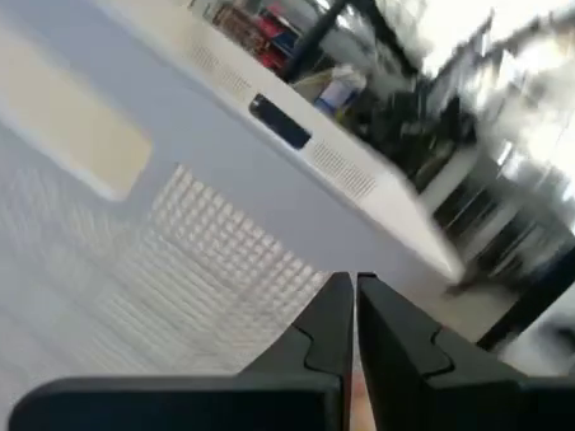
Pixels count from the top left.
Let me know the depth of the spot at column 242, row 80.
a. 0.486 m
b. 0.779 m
a. 0.486 m
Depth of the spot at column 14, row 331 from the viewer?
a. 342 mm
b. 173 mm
b. 173 mm
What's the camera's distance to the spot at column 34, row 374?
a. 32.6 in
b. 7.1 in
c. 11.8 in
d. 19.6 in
b. 7.1 in
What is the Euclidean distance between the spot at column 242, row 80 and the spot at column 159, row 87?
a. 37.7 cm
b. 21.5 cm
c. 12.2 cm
a. 37.7 cm
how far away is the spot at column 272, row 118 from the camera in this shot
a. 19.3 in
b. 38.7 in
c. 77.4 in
a. 19.3 in
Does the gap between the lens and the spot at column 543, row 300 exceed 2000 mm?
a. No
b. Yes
a. No
